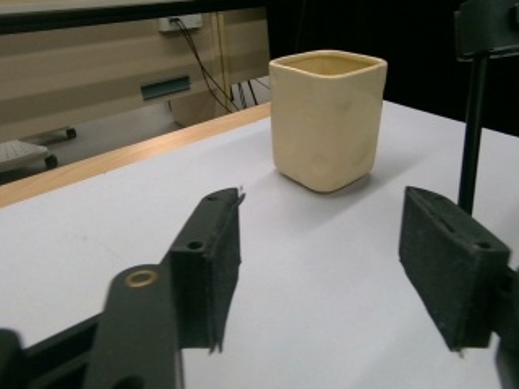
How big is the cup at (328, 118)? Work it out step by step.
Actual span ≈ 13.7 cm
Edge pixels: (328, 51), (328, 192)
Span in the image = 192 − 51 = 141 px
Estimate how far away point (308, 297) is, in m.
0.226
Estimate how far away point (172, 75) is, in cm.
141.3
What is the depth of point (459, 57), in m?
0.173
